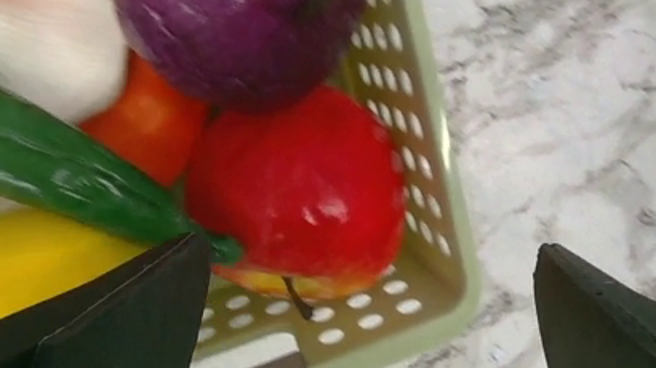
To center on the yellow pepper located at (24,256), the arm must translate left.
